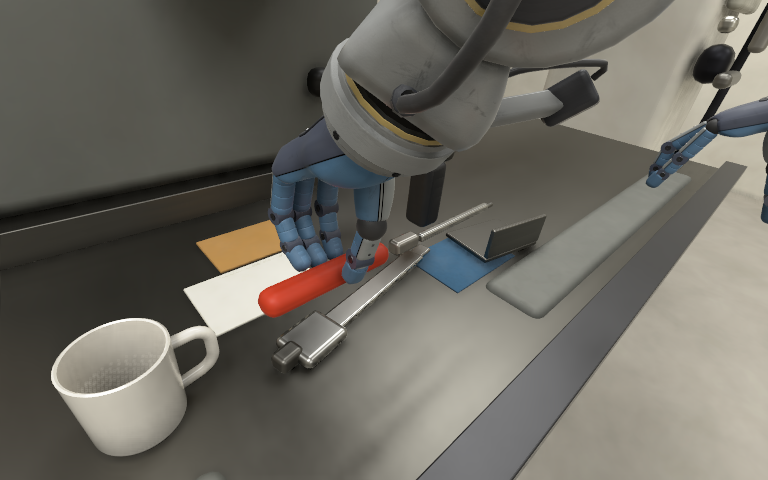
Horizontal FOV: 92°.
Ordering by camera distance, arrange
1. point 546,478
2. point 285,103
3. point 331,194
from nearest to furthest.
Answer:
point 331,194 → point 285,103 → point 546,478

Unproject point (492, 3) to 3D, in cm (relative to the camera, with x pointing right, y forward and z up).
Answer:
(2.4, 8.2, 5.2)

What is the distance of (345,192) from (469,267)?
309 mm

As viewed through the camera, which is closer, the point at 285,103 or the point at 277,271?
the point at 277,271

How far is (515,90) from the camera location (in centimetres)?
447.6

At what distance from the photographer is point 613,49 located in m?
1.488

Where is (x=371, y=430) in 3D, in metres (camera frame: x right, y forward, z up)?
(-0.011, 0.340, -0.173)

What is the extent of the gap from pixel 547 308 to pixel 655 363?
1471 millimetres

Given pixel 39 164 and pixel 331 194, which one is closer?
pixel 331 194

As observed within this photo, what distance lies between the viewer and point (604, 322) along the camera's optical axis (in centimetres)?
45.1

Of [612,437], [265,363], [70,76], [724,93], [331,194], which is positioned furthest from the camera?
[724,93]

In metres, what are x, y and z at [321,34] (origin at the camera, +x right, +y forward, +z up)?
(-0.108, 0.647, 0.355)

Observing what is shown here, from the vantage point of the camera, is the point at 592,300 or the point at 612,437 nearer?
the point at 592,300

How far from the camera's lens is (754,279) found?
85.31 inches

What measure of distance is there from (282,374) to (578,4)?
382mm

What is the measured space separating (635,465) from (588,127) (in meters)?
1.297

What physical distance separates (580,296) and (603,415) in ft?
3.600

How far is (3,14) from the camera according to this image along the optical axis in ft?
1.300

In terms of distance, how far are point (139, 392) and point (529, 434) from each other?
0.314 metres

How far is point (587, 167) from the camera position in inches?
39.28

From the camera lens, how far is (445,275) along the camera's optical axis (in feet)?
1.774

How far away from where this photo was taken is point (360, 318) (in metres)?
0.458

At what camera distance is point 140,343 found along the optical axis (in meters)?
0.331
